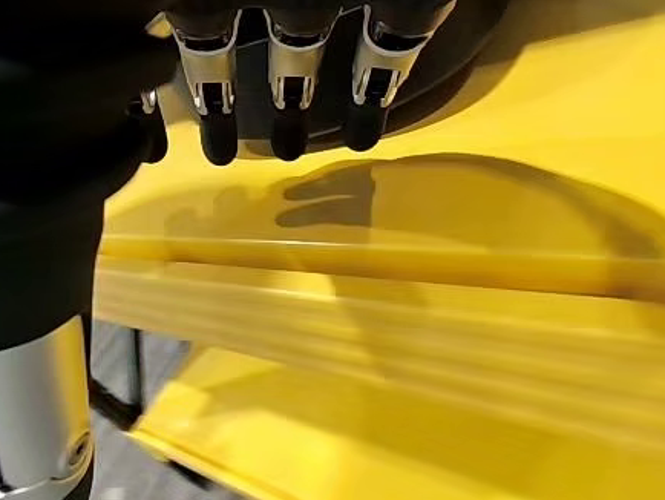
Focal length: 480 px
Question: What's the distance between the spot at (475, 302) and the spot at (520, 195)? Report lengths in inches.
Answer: 1.7

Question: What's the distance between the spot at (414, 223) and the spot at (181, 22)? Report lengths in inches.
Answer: 3.4

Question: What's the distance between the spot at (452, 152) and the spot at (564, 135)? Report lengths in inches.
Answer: 1.3

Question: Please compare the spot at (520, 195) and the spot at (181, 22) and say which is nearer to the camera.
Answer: spot at (181, 22)

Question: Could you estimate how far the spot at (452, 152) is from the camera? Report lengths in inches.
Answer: 6.9

